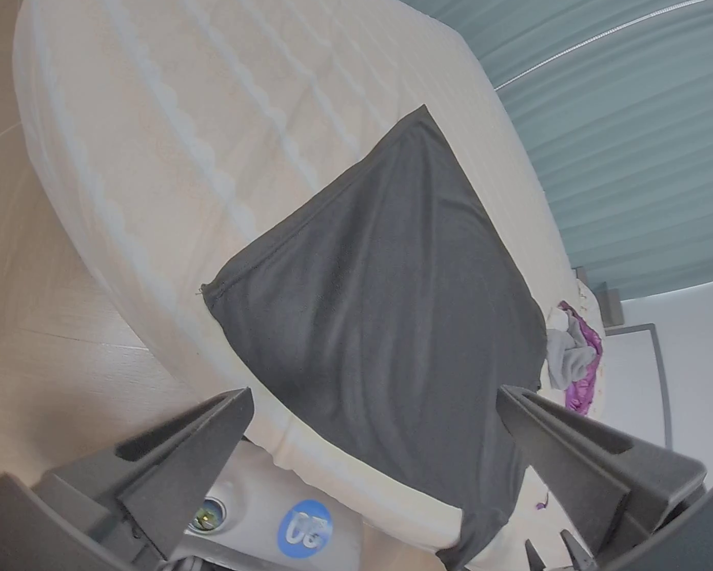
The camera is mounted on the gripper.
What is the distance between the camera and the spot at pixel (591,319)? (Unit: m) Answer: I'd estimate 1.098 m.
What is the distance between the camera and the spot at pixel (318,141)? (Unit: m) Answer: I'd estimate 0.236 m.
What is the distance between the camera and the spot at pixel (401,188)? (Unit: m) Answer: I'd estimate 0.296 m.
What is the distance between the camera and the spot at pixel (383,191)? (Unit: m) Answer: I'd estimate 0.276 m.
